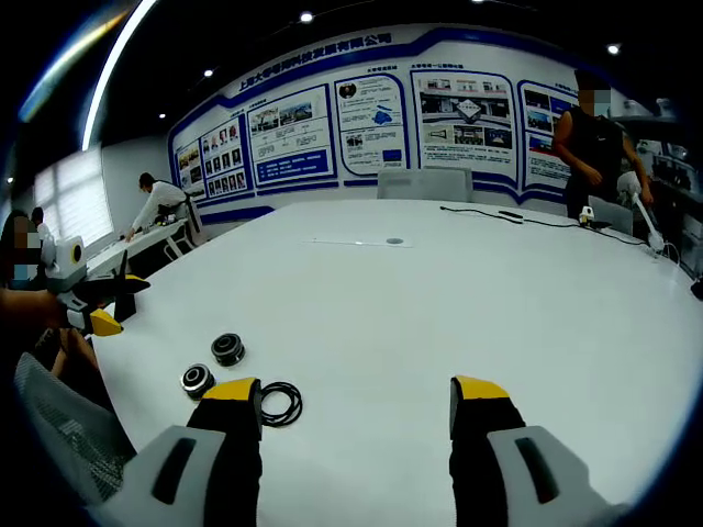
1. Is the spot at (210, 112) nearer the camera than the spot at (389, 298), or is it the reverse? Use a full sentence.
Between the spot at (210, 112) and the spot at (389, 298), the lens is nearest to the spot at (389, 298).
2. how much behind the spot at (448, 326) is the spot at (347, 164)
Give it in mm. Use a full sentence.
Behind the spot at (448, 326), at a greater camera distance, sits the spot at (347, 164), by 1881 mm.
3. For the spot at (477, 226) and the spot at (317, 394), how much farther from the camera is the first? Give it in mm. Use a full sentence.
Seen from the camera, the spot at (477, 226) lies further off than the spot at (317, 394) by about 429 mm.
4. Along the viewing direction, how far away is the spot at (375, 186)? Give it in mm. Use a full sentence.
From the viewpoint of this photo, the spot at (375, 186) is 2173 mm away.
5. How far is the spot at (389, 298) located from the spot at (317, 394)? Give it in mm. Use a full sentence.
Going straight from the spot at (389, 298) to the spot at (317, 394) covers 181 mm.
